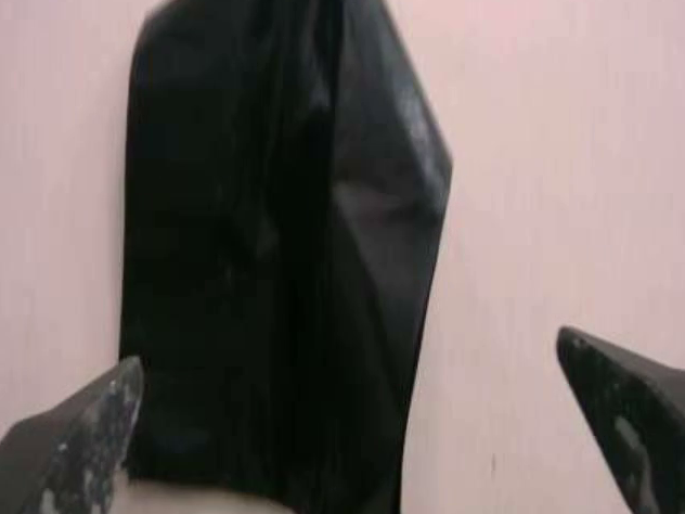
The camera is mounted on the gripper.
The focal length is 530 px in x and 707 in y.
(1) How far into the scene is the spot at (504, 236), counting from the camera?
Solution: It's 16.6 in away.
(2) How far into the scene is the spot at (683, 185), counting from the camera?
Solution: It's 15.8 in away.
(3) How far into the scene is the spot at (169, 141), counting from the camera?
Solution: It's 17.0 in away.
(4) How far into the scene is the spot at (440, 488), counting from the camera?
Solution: It's 17.3 in away.
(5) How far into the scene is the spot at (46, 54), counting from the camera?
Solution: It's 18.8 in away.
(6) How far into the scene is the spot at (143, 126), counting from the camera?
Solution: It's 16.9 in away.
